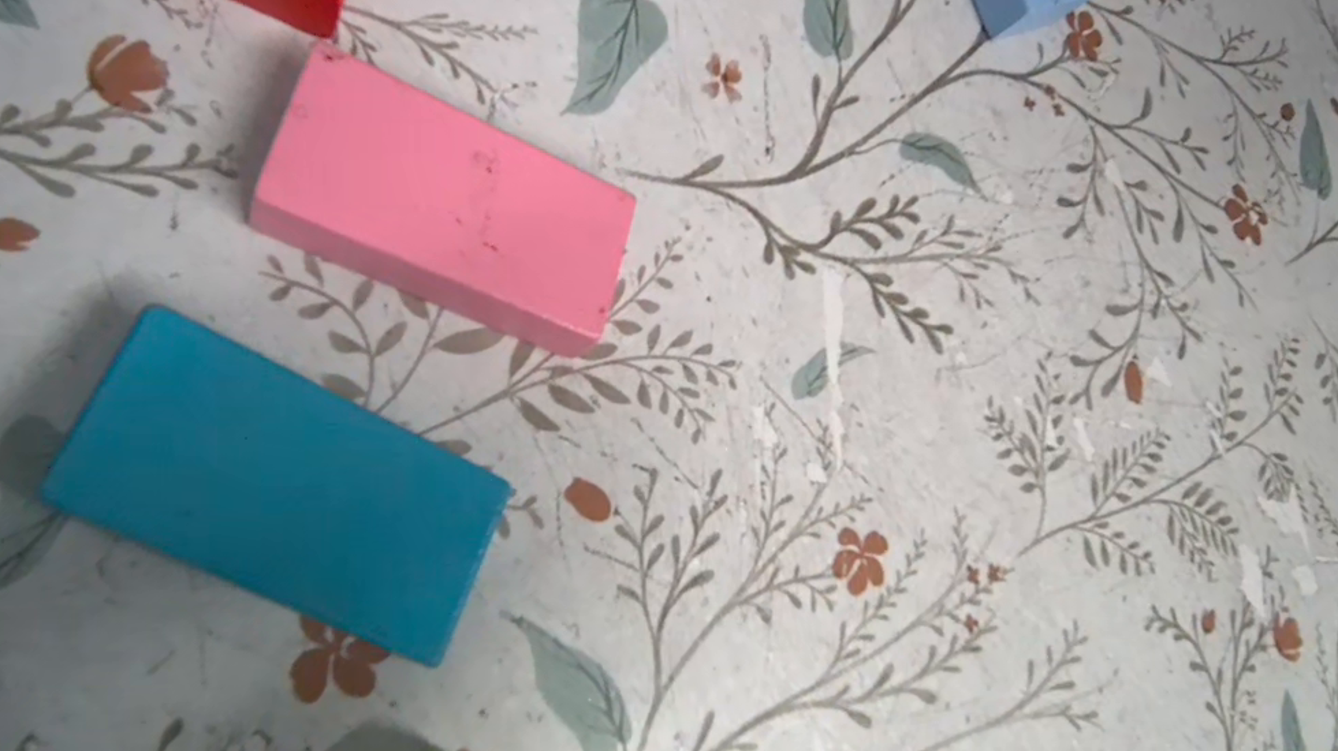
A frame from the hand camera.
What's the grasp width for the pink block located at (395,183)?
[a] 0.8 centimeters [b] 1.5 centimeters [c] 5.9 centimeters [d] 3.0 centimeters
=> d
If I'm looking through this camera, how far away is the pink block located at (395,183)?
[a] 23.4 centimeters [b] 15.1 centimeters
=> b
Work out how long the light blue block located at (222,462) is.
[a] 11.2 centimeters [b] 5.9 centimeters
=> b
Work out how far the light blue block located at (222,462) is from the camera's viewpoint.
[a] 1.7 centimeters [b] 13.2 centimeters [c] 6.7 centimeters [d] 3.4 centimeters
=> b
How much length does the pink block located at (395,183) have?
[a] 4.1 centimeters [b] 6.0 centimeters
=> b
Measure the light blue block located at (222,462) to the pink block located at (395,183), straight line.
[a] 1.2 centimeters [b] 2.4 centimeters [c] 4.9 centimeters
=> c
